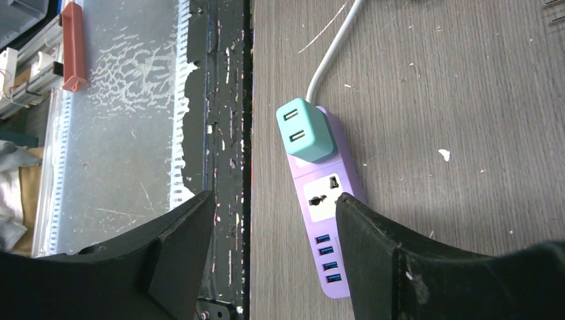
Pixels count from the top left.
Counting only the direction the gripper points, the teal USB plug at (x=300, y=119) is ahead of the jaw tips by 7.6 cm.
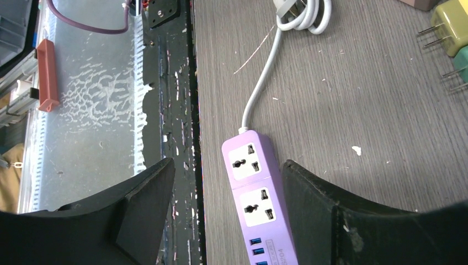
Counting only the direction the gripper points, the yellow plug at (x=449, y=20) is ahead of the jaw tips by 10.8 cm.
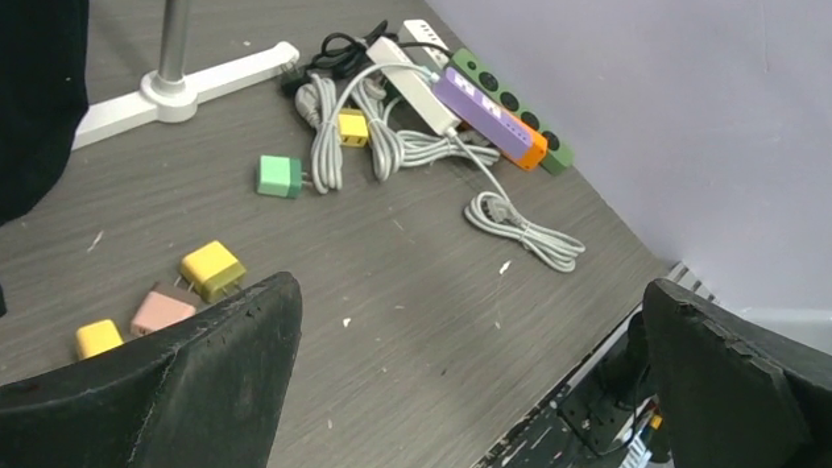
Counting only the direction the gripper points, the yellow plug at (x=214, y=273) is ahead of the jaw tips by 21.1 cm.
